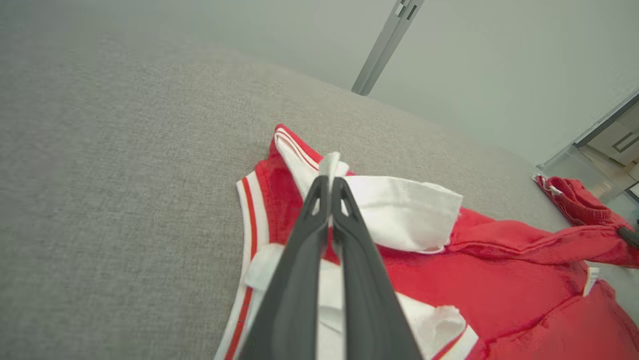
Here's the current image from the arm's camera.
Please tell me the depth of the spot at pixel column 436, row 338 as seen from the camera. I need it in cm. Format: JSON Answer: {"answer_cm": 14.2}
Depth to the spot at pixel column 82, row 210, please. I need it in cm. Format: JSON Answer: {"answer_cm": 12.0}
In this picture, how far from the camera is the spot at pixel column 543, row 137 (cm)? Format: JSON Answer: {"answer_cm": 92.1}
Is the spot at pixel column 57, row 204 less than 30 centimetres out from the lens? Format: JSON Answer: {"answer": true}
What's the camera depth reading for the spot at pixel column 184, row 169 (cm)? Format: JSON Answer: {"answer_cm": 15.9}
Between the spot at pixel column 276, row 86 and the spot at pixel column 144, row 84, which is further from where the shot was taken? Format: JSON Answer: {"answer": "spot at pixel column 276, row 86"}
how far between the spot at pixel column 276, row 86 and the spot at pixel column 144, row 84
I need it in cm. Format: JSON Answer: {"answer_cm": 13.2}
